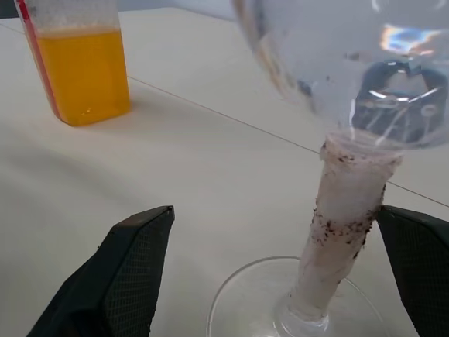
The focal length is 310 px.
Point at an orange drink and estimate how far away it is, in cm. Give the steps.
Location: (81, 73)
Edge pixels: (35, 65), (123, 50)
Apparent span = sqrt((123 - 35)^2 + (65 - 50)^2) = 89 px
Physical span ≈ 5.9 cm
Depth = focal length * physical span / apparent span = 310 * 5.9 / 89 = 20.6 cm
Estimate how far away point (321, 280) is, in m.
0.091
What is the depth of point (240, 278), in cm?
12.1
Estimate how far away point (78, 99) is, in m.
0.213
